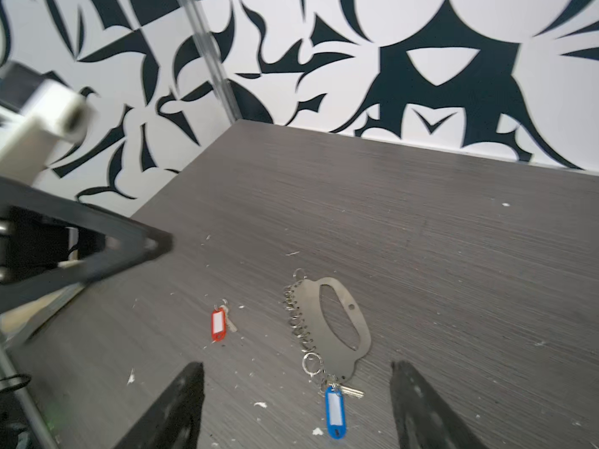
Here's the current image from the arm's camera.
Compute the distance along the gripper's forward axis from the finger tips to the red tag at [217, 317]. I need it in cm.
Close to 27.2 centimetres.
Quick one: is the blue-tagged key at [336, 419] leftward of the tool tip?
no
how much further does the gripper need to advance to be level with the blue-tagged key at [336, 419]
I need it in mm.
About 129 millimetres along the axis.
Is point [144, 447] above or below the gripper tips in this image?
Point [144, 447] appears below the gripper tips in the image.
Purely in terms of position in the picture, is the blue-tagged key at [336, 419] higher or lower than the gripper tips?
The blue-tagged key at [336, 419] is lower in the picture.
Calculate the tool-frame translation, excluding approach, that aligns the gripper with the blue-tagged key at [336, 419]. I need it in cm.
Aligning the claw with the blue-tagged key at [336, 419] in the gripper's frame takes 4.5 centimetres to the right and 25.6 centimetres down.
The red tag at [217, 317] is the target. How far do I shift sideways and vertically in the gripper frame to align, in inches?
To line the gripper up with the red tag at [217, 317] in its own frame, it should move 4.9 inches to the left and 9.9 inches down.
